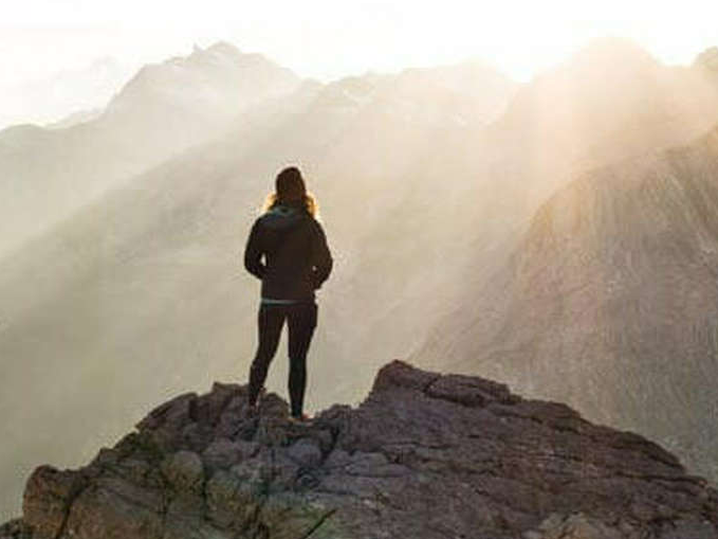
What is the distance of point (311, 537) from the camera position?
499 inches

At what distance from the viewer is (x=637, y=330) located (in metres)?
64.9

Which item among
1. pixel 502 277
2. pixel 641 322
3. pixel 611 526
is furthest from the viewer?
pixel 502 277

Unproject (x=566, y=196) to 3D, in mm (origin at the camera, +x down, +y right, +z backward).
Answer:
(-4318, 12500, -75501)

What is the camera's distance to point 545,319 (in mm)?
68169

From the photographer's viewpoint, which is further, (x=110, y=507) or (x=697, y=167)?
(x=697, y=167)

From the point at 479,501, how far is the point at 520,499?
502 millimetres

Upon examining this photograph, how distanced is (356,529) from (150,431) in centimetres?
320

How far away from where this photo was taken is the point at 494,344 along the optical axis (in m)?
68.4

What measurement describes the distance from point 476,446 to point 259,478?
2.65 m

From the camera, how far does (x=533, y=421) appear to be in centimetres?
1504

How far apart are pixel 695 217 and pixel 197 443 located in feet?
200

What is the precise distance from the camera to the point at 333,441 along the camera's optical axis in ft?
48.1

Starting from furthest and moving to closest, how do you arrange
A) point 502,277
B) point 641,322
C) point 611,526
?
point 502,277 > point 641,322 > point 611,526

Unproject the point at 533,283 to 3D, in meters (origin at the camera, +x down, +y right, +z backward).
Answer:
(0.89, 10.13, -71.99)

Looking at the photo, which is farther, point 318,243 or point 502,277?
point 502,277

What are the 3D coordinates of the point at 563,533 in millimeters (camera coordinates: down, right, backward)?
(2523, 1948, -11581)

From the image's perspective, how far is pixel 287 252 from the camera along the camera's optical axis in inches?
573

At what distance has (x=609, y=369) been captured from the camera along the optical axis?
62777 mm

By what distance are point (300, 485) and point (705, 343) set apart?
5337cm

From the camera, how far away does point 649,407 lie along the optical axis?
61.1m

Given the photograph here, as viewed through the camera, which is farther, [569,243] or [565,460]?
[569,243]

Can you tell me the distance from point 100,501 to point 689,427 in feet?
165
